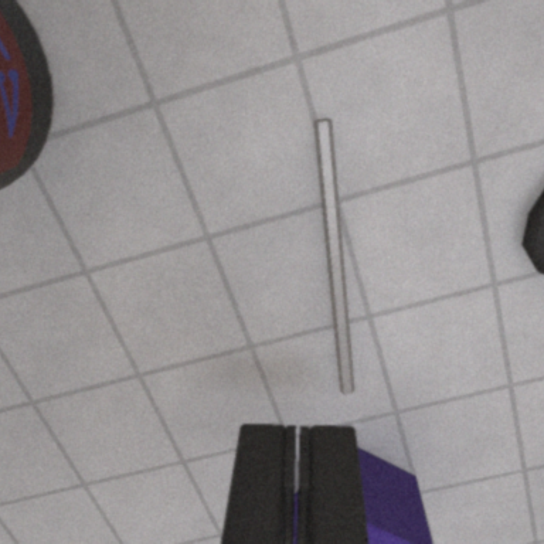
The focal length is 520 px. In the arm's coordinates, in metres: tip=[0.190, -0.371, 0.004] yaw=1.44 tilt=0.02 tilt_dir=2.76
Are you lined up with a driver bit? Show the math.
Driver bit: pixel (335, 251)
Where the gripper would land: (298, 375)
Error right in the image ≈ 0.008 m
Error up in the image ≈ 0.039 m
Image right, in the arm's axes = (cos(yaw), sin(yaw)) = (cos(1.44), sin(1.44)) = (0.130, 0.991)
Image up, in the arm's axes = (-sin(yaw), cos(yaw)) = (-0.991, 0.130)
Move = error right * image right + error up * image up = 0.008 * (0.130, 0.991) + 0.039 * (-0.991, 0.130) = (-0.038, 0.013) m
Goal = tip + move = (0.190, -0.371) + (-0.038, 0.013) = (0.152, -0.358) m
Length of the move = sqrt((-0.038)^2 + 0.013^2) = 0.040 m
Lined up (within 0.02 m)? 0.040 >= 0.02, so no
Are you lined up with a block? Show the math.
Block: pixel (388, 503)
Where the gripper would land: (298, 375)
Error right in the image ≈ 0.026 m
Error up in the image ≈ -0.029 m
Image right, in the arm's axes = (cos(yaw), sin(yaw)) = (cos(1.44), sin(1.44)) = (0.130, 0.991)
Image up, in the arm's axes = (-sin(yaw), cos(yaw)) = (-0.991, 0.130)
Move = error right * image right + error up * image up = 0.026 * (0.130, 0.991) + (-0.029) * (-0.991, 0.130) = (0.032, 0.022) m
Goal = tip + move = (0.190, -0.371) + (0.032, 0.022) = (0.222, -0.349) m
Length of the move = sqrt(0.032^2 + 0.022^2) = 0.039 m
Lined up (within 0.02 m)? 0.039 >= 0.02, so no
